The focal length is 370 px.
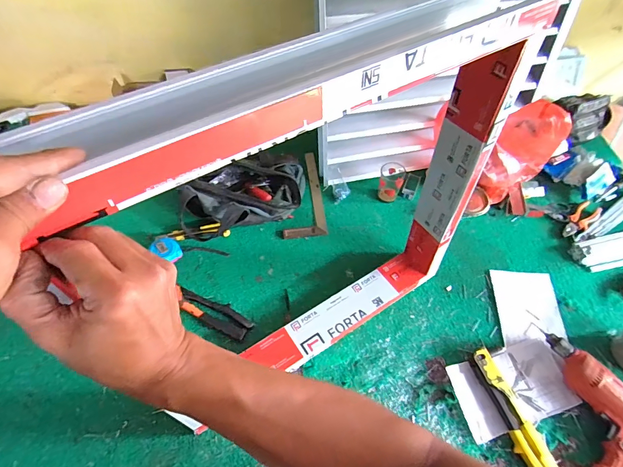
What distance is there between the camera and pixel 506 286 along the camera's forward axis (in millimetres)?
850

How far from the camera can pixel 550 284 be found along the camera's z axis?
86.7cm

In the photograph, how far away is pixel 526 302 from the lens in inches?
32.76

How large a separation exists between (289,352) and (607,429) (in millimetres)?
607

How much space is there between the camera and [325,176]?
3.260ft

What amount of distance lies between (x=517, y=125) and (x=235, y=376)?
909 mm

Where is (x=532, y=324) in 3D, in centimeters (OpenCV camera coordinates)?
(48.4, 19.8, 79.0)

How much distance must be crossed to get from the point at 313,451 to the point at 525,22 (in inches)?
18.46

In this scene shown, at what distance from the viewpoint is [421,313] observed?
0.82 metres

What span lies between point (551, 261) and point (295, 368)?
688 millimetres

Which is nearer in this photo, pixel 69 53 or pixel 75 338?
pixel 75 338

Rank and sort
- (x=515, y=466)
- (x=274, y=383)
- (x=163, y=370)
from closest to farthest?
1. (x=163, y=370)
2. (x=274, y=383)
3. (x=515, y=466)

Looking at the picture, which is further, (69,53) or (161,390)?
(69,53)

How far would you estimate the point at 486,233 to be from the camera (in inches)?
36.63

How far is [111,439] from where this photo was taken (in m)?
0.67

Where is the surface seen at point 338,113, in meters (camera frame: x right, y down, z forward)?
(0.024, -0.105, 0.324)

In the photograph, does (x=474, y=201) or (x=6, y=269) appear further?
(x=474, y=201)

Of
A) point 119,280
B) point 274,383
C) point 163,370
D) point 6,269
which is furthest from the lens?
point 274,383

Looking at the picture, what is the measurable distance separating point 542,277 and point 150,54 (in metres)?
1.23

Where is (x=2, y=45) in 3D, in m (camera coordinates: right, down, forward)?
(-0.823, -0.502, 1.007)

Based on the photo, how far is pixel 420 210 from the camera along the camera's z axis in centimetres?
72.6

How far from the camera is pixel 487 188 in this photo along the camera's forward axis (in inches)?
39.54

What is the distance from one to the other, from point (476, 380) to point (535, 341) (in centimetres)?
16.9
